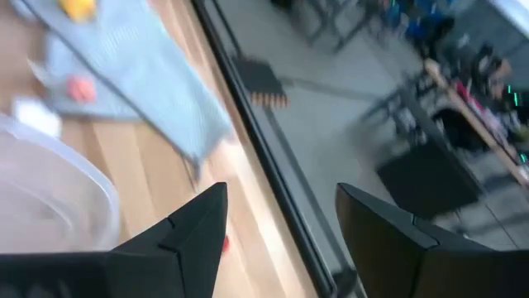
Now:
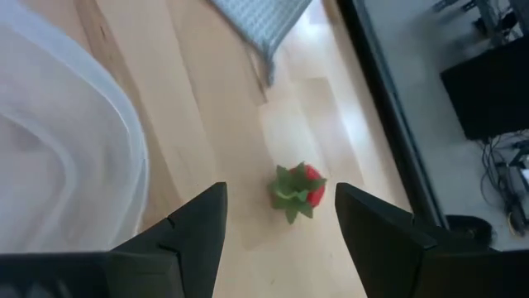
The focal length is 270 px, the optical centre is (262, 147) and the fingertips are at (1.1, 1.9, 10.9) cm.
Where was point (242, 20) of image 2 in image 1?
[180, 142]
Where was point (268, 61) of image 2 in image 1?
[197, 167]
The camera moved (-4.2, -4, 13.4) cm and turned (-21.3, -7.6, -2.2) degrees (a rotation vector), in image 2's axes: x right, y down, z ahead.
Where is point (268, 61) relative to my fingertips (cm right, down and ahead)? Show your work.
In image 1: (197, 167)
Lens distortion: small
With the camera's turn undone = (197, 167) rotated by (21.3, 7.6, 2.2) degrees = (234, 63)
Shift in x = 234 - 268 = -34 px
Pixels from centre = 234 - 262 = -28 px
Depth = (focal length · move right - pixels from centre · move ahead) / shift = (270 · (-4.2) - (-28) · 13.4) / (-34) = (-1134 - (-375.2)) / (-34) = -758.8 / (-34) = 22.3 cm
Right of the camera = (x - centre x) · depth / focal length = (268 - 262) · 22.3 / 270 = 0.5 cm
Down from the camera = (y - centre y) · depth / focal length = (61 - 147) · 22.3 / 270 = -7.1 cm
Offset = (right, down, depth) - fingertips = (0.5, -7.1, 22.3) - (1.1, 1.9, 10.9) = (-0.6, -9.0, 11.4) cm
Between the fingers? no
